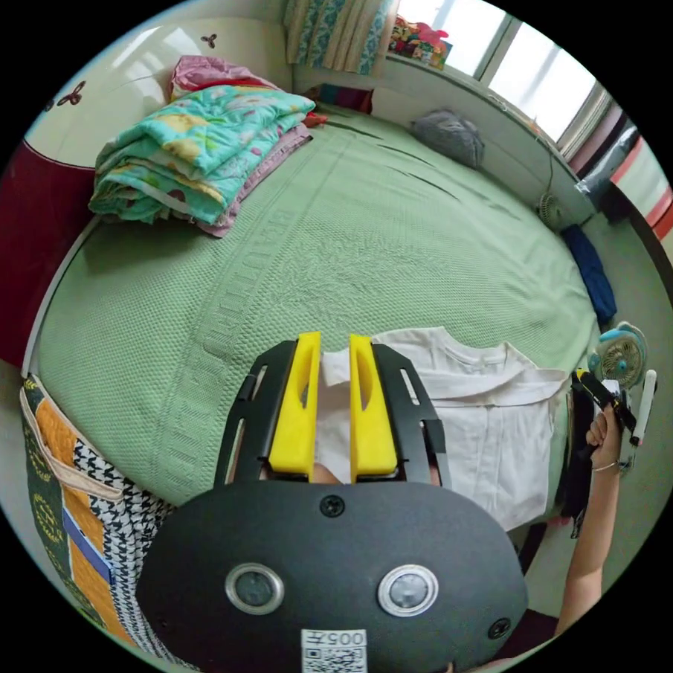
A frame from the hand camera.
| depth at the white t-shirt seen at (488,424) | 27.7 cm |
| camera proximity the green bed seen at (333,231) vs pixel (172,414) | pixel (172,414) |
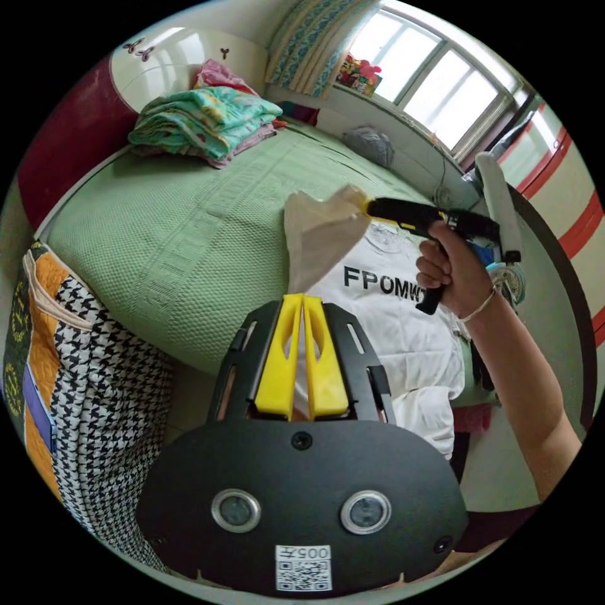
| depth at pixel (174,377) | 50.1 cm |
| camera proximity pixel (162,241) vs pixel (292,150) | pixel (162,241) |
